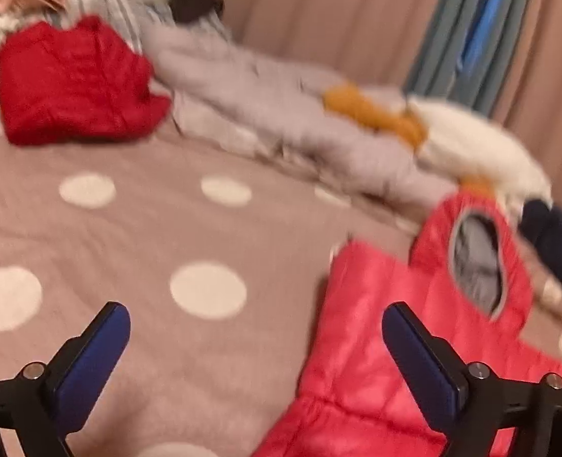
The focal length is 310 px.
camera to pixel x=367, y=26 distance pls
111.6 cm or so.

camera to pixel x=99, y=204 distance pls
30.8 cm or so.

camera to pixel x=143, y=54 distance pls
73.2 cm or so.

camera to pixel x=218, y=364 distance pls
22.0 cm or so.

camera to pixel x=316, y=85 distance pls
97.0 cm or so.

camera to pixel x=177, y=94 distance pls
63.4 cm or so.

